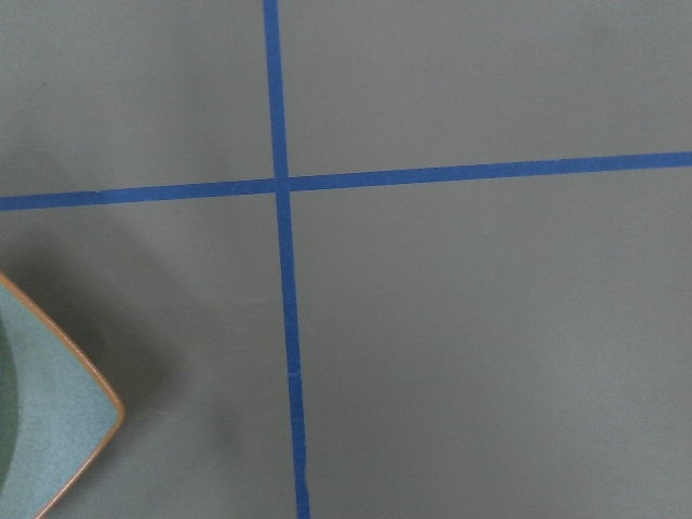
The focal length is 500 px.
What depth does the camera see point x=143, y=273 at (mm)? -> 365 millimeters
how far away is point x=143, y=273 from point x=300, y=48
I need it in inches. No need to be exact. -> 8 inches
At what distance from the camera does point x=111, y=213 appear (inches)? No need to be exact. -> 14 inches
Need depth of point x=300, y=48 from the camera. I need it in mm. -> 348 millimeters
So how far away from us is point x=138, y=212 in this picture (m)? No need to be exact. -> 0.36 meters
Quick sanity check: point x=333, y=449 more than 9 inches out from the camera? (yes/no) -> Yes
